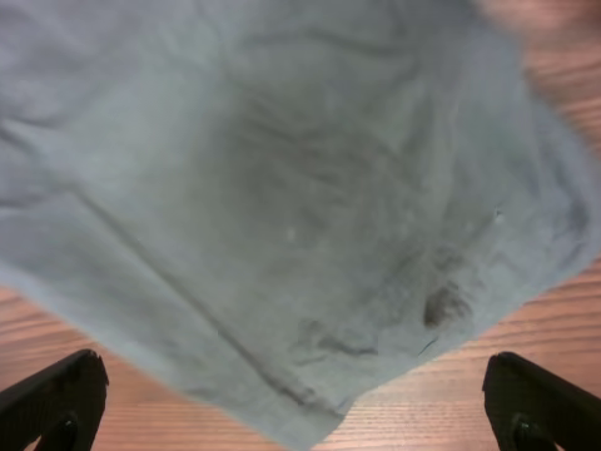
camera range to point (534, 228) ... 21 cm
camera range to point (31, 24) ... 19 cm
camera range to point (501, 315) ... 23 cm
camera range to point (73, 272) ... 25 cm
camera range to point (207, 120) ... 20 cm
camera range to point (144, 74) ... 19 cm
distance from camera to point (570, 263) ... 22 cm
